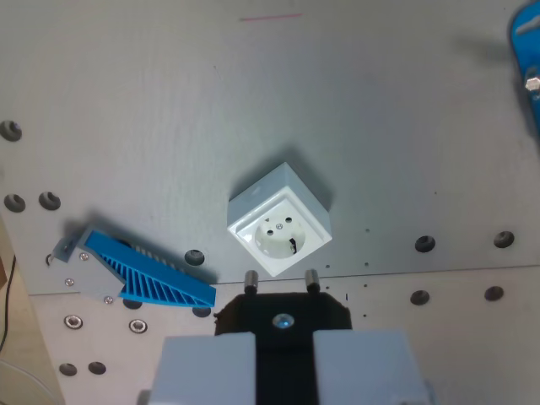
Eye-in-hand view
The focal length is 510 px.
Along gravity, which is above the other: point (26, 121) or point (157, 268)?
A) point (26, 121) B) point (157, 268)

B

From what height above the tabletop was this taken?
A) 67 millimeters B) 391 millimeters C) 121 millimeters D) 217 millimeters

B

